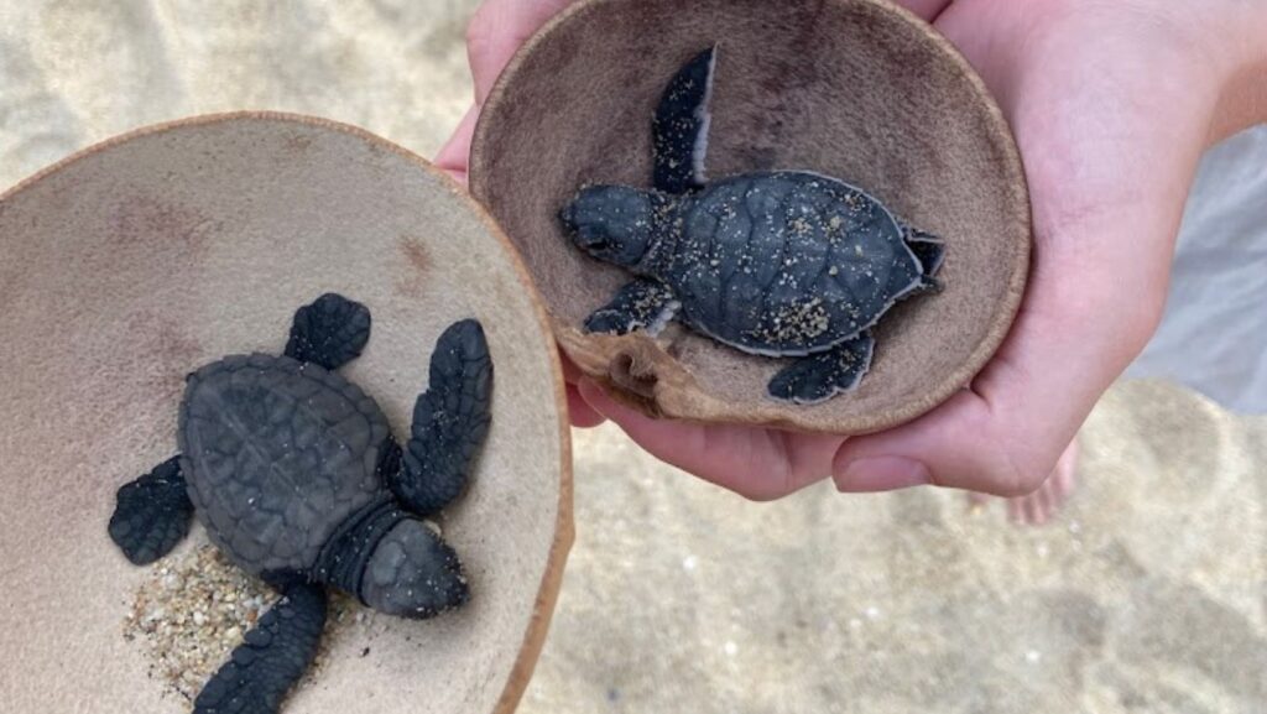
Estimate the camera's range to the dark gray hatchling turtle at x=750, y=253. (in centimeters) Around 27.6 centimeters
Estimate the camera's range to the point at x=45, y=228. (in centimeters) Around 23.2 centimeters
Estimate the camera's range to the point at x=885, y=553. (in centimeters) Around 34.7 centimeters
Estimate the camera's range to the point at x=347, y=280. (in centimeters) Around 24.8 centimeters
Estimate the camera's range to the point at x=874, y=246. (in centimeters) Around 27.0 centimeters
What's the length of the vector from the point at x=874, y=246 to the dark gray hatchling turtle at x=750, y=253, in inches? Around 0.9 inches
